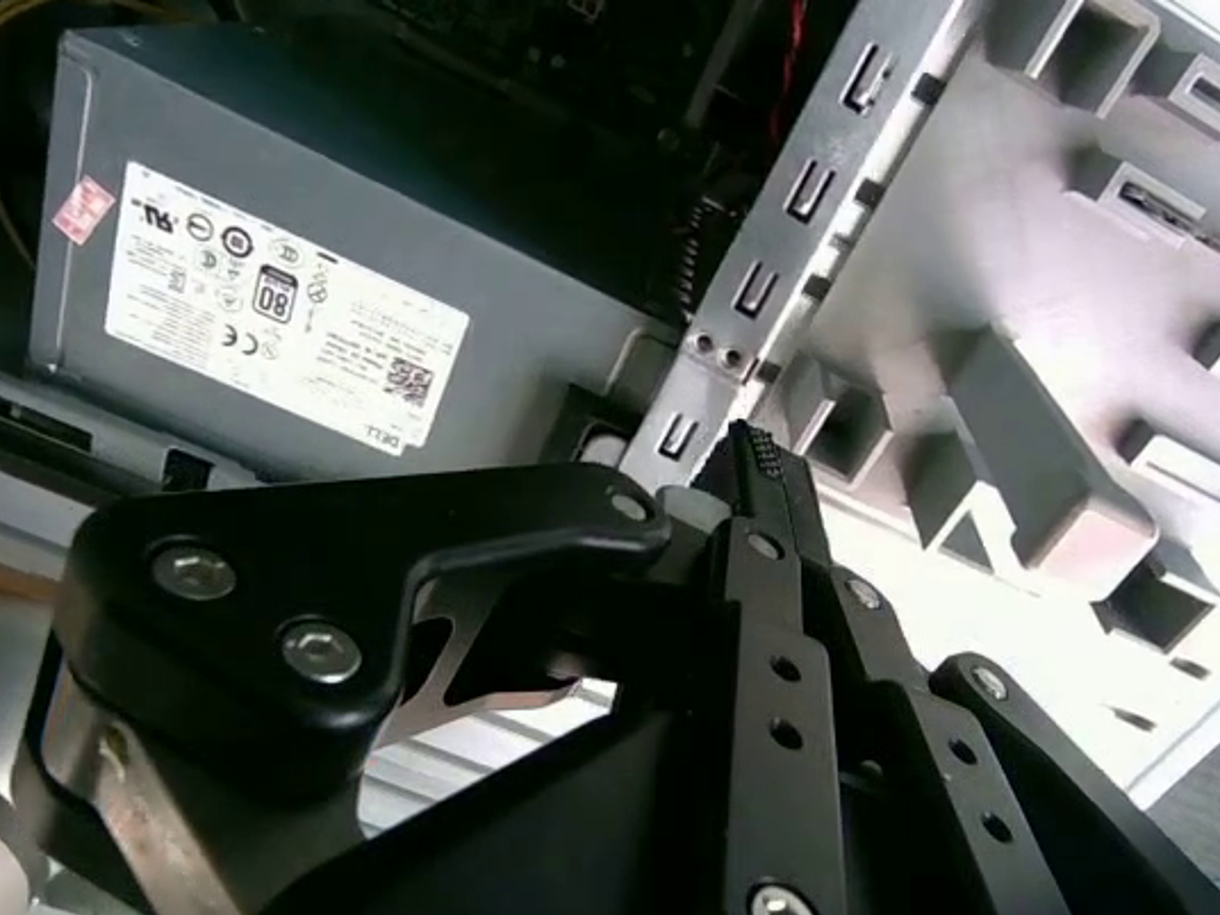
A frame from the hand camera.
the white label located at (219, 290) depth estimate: 204 mm.
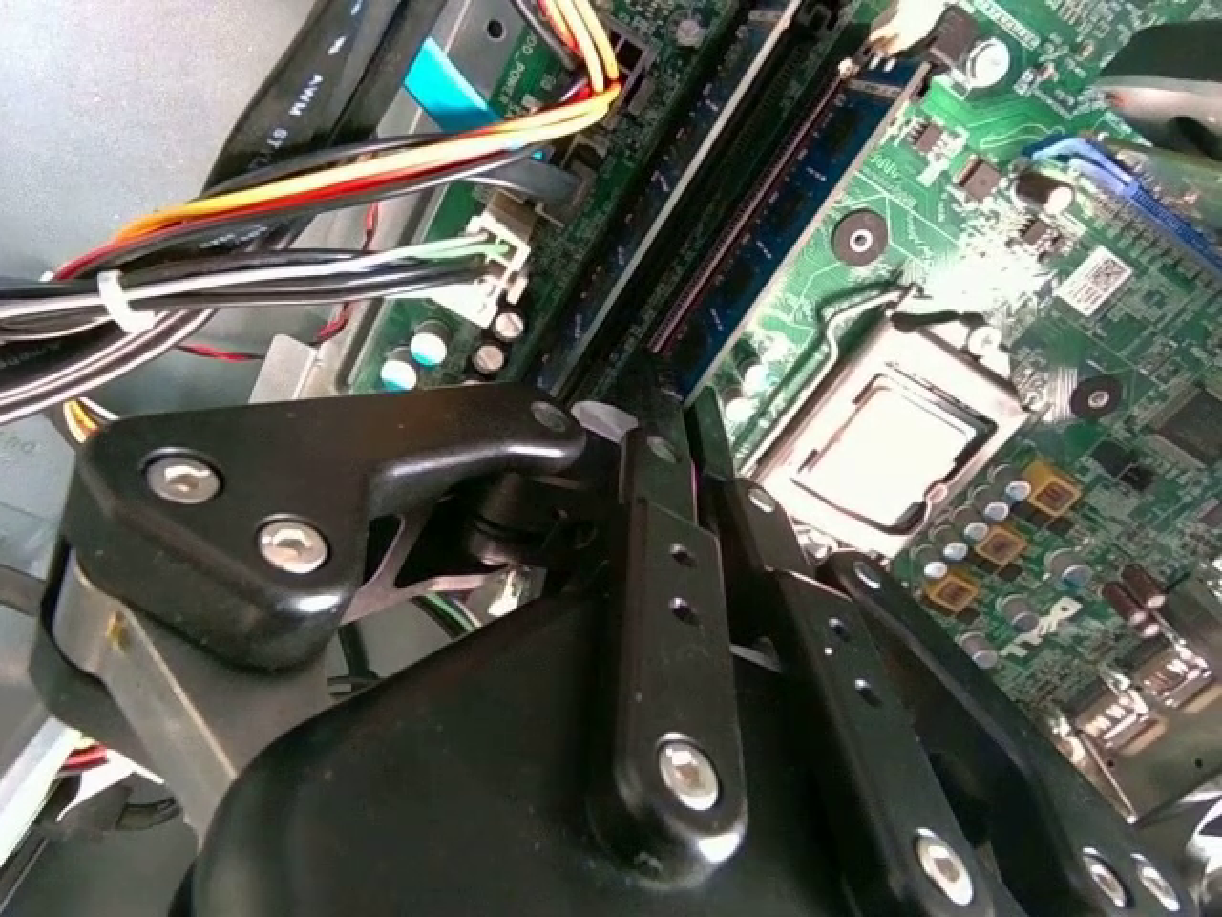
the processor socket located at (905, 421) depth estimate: 179 mm.
